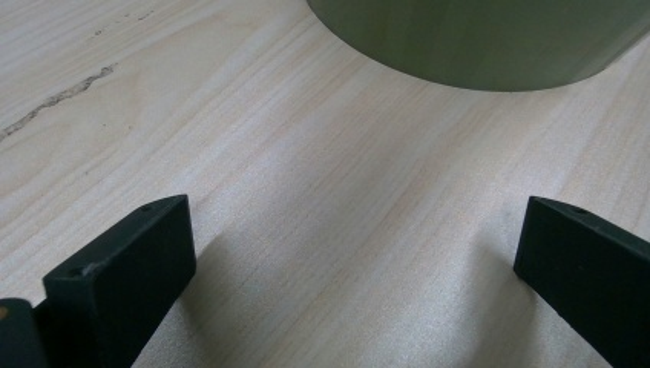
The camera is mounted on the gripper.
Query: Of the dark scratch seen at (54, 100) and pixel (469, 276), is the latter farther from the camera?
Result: no
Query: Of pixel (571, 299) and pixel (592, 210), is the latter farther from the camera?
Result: yes
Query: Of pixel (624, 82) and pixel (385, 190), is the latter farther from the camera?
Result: no
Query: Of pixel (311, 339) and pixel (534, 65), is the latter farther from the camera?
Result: yes
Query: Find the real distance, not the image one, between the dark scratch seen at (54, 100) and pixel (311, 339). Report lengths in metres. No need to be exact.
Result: about 0.13 m
